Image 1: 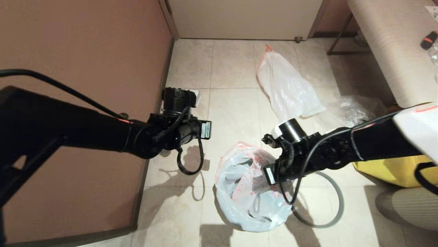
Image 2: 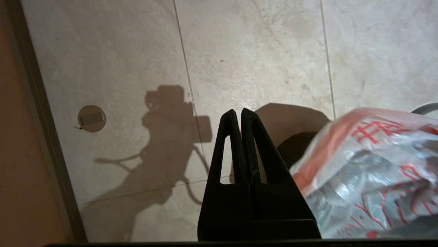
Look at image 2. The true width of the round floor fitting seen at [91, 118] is 0.061 metres.
